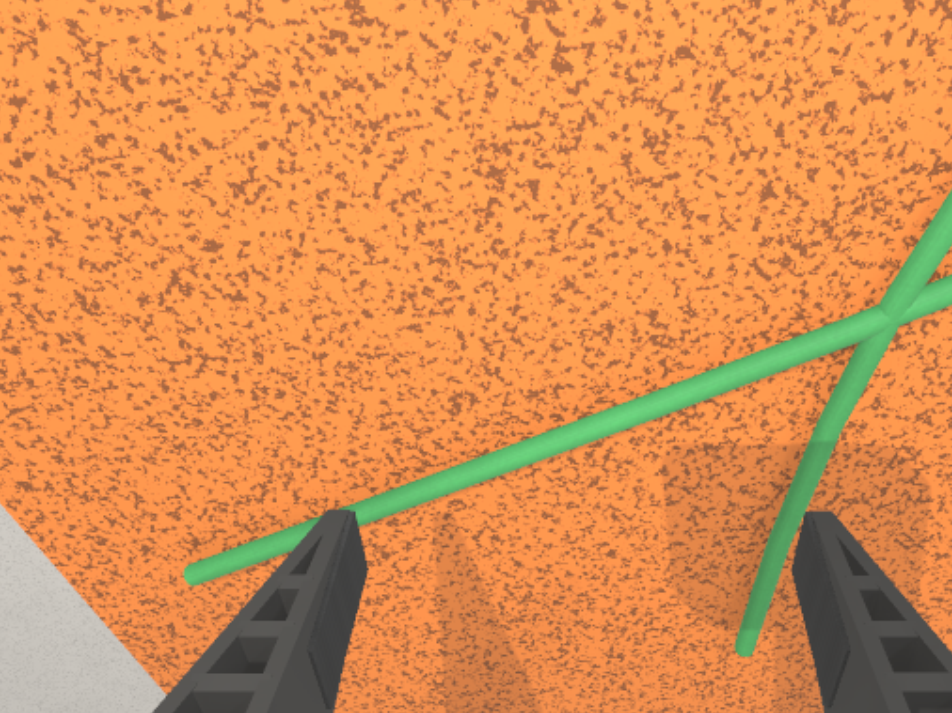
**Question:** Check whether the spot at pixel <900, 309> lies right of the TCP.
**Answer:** Yep

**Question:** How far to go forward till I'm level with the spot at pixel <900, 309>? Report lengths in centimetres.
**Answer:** 3.0 cm.

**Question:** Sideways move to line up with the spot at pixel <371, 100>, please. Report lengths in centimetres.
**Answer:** Estimate: 3.0 cm left.

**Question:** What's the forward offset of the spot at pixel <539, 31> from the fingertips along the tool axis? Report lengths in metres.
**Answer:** Around 0.032 m to go.

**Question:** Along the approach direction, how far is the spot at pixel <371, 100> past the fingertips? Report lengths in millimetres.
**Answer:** 32 mm more.

